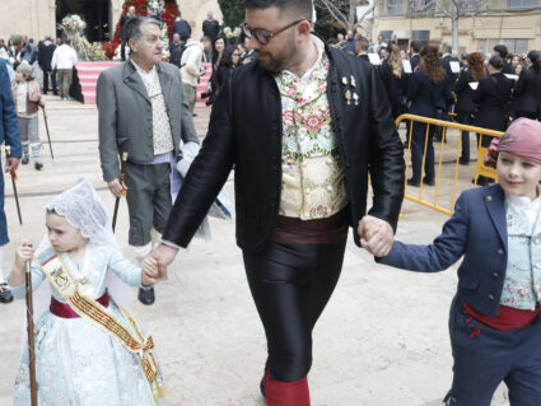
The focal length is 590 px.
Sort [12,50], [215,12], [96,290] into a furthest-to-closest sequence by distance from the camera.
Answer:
[215,12] → [12,50] → [96,290]

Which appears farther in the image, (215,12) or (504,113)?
(215,12)

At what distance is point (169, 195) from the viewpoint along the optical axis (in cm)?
431

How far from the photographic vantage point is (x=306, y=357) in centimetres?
245

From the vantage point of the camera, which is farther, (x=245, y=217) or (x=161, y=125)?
(x=161, y=125)

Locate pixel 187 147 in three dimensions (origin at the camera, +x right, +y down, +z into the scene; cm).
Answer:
(-60, -41, 424)

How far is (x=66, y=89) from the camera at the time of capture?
17.9 m

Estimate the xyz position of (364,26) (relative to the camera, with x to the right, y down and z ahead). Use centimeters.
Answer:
(547, -1027, 3363)

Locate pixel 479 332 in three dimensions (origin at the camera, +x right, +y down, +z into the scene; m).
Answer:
(0.80, 0.50, 2.26)

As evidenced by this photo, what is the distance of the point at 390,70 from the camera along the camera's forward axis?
827cm

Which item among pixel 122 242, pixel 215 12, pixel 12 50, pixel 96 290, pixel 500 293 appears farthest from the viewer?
pixel 215 12

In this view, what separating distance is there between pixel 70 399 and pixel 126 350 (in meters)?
0.30

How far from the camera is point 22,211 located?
254 inches

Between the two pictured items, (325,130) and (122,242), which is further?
(122,242)

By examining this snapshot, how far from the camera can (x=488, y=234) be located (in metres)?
2.23

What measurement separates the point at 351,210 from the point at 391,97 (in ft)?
20.3

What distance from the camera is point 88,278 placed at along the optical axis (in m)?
2.66

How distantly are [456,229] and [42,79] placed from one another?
64.2 ft

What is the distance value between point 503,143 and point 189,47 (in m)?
8.97

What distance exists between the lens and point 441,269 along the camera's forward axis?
229 centimetres

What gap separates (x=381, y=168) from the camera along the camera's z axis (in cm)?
245

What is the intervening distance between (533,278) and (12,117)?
3775mm

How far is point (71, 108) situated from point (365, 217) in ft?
48.5
